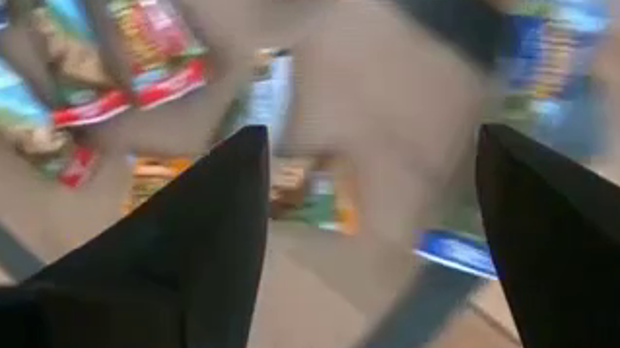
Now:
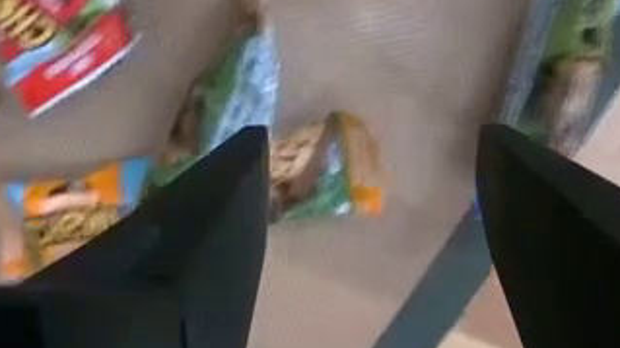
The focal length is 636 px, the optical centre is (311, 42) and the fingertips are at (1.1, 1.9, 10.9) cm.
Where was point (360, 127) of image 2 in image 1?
[343, 163]
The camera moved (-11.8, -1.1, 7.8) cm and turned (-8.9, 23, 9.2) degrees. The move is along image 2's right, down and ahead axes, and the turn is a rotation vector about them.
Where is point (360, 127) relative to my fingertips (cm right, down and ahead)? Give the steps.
Match in image 1: (343, 163)
Lens distortion: small
With the camera's turn undone = (343, 163) rotated by (8.9, -23, -9.2) degrees = (93, 80)
Parallax in x = 93 - 360 = -267 px
Pixels from centre = 93 - 311 = -218 px
Depth = (focal length * move right - pixels from centre * move ahead) / parallax = (636 * (-11.8) - (-218) * 7.8) / (-267) = (-7504.8 - (-1700.4)) / (-267) = -5804.4 / (-267) = 21.7 cm
Right of the camera = (x - centre x) * depth / focal length = (360 - 311) * 21.7 / 636 = 1.7 cm
Down from the camera = (y - centre y) * depth / focal length = (127 - 42) * 21.7 / 636 = 2.9 cm
From the fingertips = (right, down, depth) - fingertips = (1.7, 2.9, 21.7) - (1.1, 1.9, 10.9) = (0.6, 1.0, 10.8) cm
Would the fingertips close on that exact spot? no
